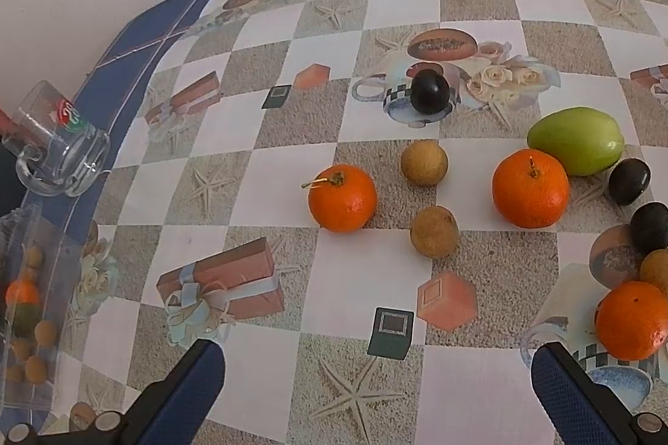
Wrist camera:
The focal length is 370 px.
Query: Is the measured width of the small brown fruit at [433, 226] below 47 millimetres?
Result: Yes.
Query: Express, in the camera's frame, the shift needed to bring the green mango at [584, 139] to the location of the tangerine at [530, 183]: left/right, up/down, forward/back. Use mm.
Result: Left: 33 millimetres / down: 24 millimetres / back: 1 millimetre.
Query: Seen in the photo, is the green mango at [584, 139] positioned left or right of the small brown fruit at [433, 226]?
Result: Right.
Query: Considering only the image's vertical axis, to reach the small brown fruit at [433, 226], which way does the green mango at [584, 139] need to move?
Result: Down.
